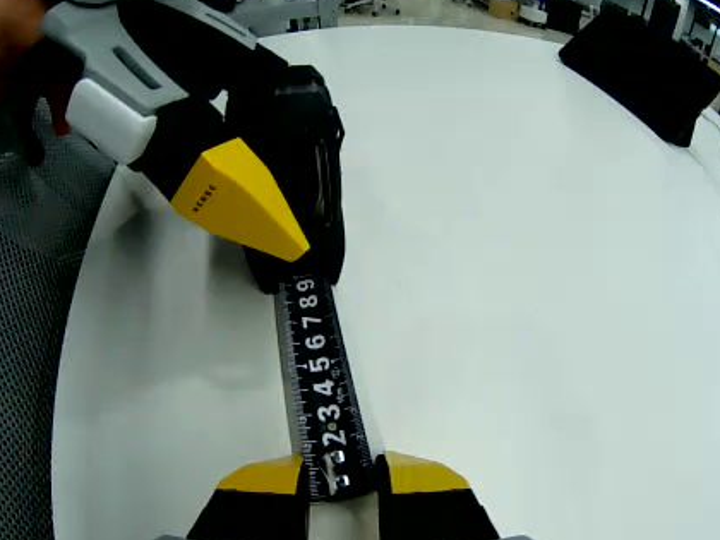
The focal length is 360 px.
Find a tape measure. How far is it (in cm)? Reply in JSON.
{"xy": [321, 396], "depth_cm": 12.5}
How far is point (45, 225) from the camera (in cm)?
19.2
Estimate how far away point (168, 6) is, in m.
0.122
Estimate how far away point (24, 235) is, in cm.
17.4
